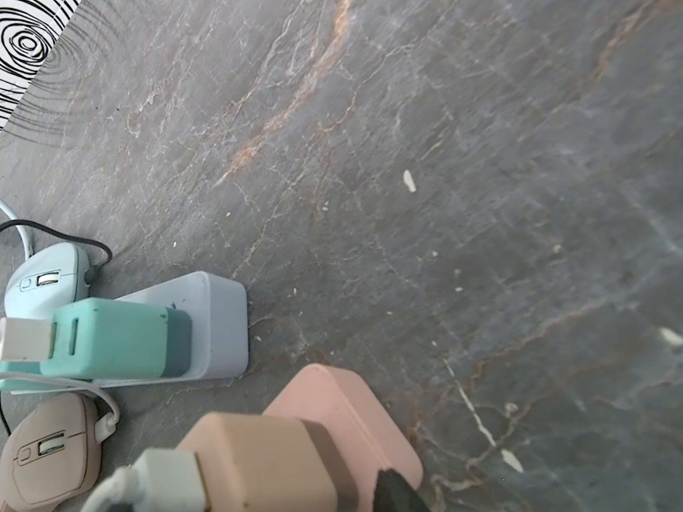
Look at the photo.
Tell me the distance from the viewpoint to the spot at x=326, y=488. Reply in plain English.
It's roughly 96 millimetres from the lens.
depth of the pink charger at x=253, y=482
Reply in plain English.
Somewhere near 80 millimetres.
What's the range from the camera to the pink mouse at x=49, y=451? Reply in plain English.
The depth is 208 millimetres.
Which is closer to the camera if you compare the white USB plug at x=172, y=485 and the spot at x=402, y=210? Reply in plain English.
Should be the white USB plug at x=172, y=485.
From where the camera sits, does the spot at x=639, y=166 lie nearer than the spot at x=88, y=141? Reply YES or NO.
YES.
